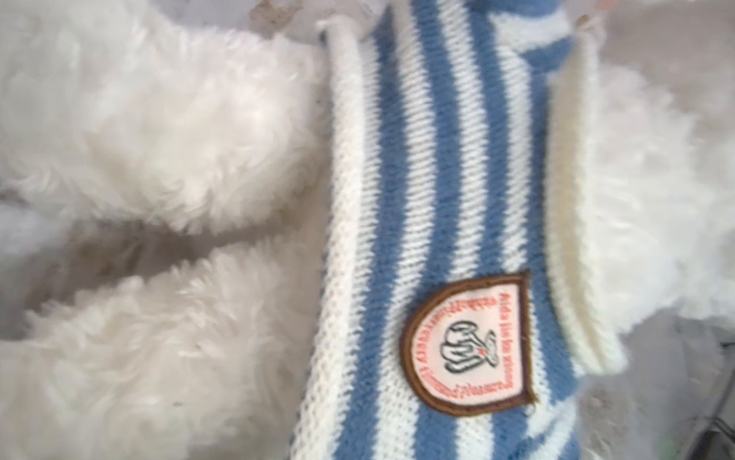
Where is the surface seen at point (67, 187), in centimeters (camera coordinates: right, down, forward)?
(-8.7, -1.2, 11.1)

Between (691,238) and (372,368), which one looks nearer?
(372,368)

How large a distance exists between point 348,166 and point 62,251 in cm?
11.6

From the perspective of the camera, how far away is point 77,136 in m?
0.101

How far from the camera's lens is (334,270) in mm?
96

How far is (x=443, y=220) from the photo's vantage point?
10.6 cm

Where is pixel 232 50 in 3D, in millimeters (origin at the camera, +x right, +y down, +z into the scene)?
(-37, -45, 116)

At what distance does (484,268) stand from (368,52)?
0.058m

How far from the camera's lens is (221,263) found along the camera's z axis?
4.12 inches

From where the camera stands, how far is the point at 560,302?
0.112 meters

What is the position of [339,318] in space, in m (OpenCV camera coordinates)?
(-0.007, 0.019, 0.093)

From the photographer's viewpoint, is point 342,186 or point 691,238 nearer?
point 342,186

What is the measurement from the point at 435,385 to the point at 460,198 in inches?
1.60

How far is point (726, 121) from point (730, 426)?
1.790 ft

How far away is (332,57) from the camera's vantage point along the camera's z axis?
114mm

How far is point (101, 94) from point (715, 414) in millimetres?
630

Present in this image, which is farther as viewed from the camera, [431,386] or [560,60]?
[560,60]

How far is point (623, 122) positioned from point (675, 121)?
1.4 cm

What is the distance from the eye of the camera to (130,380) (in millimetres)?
86

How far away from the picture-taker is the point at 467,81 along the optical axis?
115 millimetres

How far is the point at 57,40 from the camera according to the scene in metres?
0.093
